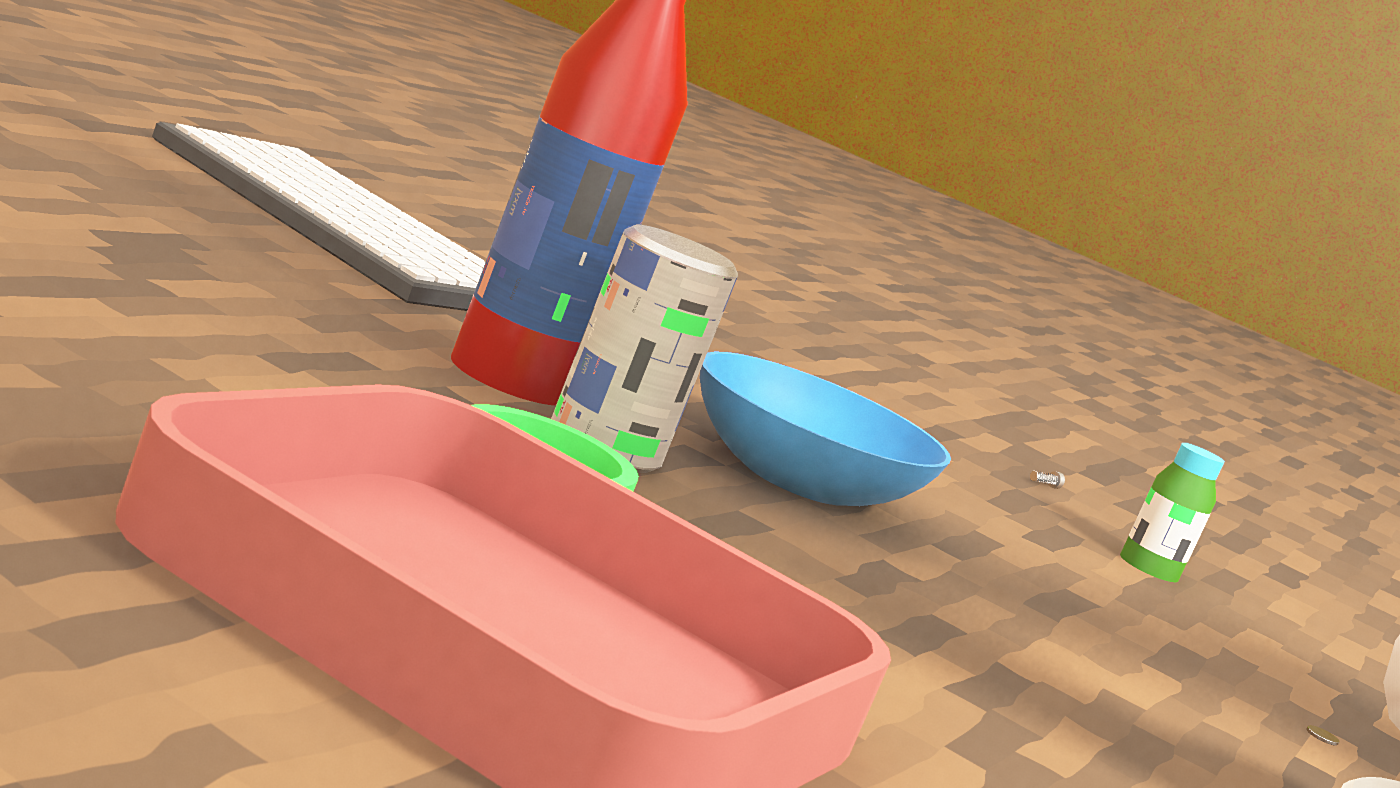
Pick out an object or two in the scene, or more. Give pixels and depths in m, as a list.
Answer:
- can [646,343]: 1.023 m
- bottle [1174,514]: 1.282 m

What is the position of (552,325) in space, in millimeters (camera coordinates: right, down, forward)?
(-83, -39, 1097)

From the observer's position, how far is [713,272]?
102.0 centimetres

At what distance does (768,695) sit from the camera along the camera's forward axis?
2.630 feet

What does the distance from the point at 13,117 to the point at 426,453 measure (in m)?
0.56

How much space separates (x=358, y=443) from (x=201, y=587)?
0.17 meters

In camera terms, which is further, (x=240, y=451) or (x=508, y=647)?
(x=240, y=451)

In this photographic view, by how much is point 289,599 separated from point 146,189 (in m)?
0.64

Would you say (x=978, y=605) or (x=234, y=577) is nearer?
(x=234, y=577)

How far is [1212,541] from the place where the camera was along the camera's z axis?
1.48m

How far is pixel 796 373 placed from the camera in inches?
48.62

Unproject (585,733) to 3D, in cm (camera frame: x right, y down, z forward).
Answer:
(-3.7, 10.9, 62.5)

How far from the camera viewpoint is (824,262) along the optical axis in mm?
2121

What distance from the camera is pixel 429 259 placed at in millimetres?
1281

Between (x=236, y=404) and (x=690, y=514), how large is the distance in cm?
31.1

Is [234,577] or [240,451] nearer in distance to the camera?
[234,577]

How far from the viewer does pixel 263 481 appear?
0.81 metres

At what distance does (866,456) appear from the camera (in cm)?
109.0
